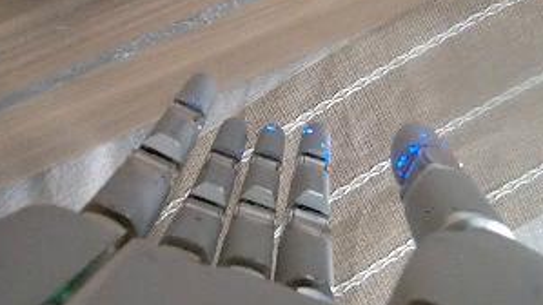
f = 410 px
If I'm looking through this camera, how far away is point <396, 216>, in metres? 0.540m
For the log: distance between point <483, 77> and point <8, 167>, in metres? 0.593m
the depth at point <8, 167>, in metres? 0.451m
